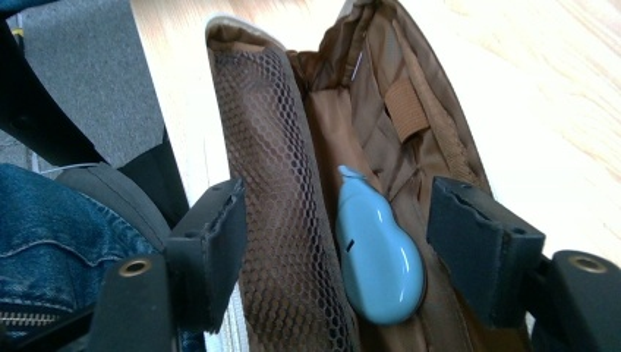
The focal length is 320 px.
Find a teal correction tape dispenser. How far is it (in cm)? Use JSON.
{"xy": [380, 257], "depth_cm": 16.1}
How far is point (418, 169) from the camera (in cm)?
13.4
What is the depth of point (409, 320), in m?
0.159
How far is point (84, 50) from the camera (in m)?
1.125
